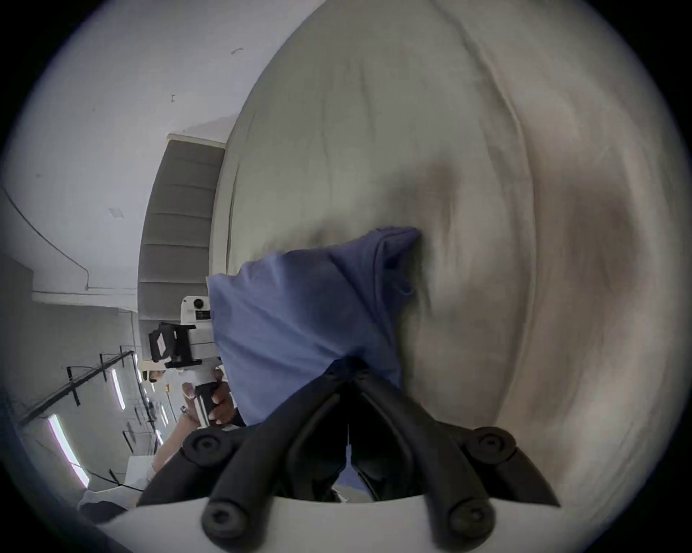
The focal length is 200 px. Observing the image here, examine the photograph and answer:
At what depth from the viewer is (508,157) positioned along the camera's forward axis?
2.24 inches

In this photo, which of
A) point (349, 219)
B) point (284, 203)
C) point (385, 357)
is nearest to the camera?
point (385, 357)

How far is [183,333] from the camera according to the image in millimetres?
182

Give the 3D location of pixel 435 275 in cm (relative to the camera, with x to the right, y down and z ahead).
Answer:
(4.0, 0.0, 8.5)

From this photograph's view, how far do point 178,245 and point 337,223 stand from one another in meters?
0.938

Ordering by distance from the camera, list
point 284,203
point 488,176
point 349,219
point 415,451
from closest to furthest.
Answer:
point 415,451 → point 488,176 → point 349,219 → point 284,203

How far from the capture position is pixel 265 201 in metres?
0.235

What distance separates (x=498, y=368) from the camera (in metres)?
0.062

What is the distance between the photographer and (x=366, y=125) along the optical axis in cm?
11.3

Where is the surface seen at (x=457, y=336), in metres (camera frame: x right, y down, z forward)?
(0.047, 0.025, 0.076)

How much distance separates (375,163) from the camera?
10.8 centimetres

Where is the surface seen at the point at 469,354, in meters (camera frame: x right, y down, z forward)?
(0.052, 0.033, 0.072)

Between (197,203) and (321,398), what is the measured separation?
3.544ft

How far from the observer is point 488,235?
0.067 meters

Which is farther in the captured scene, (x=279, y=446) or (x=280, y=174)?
(x=280, y=174)

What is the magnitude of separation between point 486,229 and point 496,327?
3.9cm

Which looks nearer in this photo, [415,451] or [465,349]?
[415,451]

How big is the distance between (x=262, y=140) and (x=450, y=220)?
1.145ft

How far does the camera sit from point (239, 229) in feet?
1.088

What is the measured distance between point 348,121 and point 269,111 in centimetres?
29.6

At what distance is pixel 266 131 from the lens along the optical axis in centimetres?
27.6

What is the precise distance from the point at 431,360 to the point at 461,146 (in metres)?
0.100

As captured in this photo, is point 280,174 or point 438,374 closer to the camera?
point 438,374
